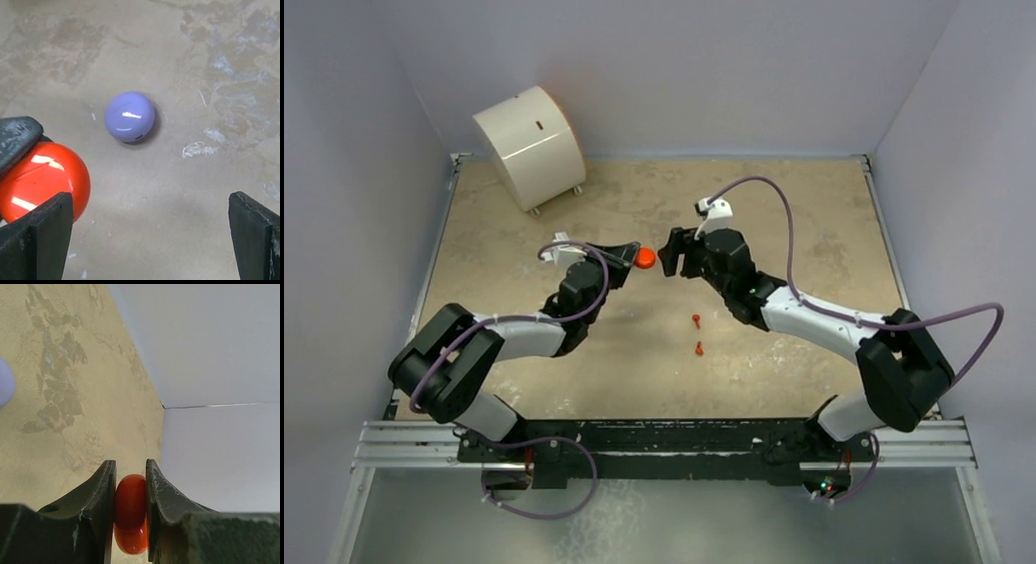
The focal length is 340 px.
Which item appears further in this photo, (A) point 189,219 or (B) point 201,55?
(B) point 201,55

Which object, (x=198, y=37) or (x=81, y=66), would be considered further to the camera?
(x=81, y=66)

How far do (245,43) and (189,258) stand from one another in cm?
20.7

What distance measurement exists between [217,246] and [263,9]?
0.23m

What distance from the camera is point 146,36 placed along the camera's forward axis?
0.38m

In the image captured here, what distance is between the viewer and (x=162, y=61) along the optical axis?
1.171 ft

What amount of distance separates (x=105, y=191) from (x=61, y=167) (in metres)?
0.16

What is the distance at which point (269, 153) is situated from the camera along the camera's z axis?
288 mm

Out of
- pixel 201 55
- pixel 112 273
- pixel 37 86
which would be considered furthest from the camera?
pixel 37 86

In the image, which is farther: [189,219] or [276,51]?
[276,51]

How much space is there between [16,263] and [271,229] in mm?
71

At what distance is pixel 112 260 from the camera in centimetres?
30.2

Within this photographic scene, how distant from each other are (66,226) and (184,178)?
18.3cm

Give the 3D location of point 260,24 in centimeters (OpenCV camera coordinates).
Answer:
(11.7, -11.1, 33.4)

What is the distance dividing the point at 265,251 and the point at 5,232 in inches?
2.99

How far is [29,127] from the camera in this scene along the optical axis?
0.18 metres

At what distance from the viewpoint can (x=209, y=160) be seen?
0.30 meters

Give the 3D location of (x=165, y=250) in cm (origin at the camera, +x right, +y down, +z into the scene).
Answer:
(2.2, 9.5, 28.9)

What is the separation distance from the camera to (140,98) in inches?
12.90

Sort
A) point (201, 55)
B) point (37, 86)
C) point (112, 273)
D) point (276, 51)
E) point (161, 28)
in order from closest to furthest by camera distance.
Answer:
point (112, 273)
point (276, 51)
point (201, 55)
point (161, 28)
point (37, 86)

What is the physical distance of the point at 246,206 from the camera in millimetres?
121

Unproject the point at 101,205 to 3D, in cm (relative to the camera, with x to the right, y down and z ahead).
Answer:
(-3.6, 6.2, 32.4)

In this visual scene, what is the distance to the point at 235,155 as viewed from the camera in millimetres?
297
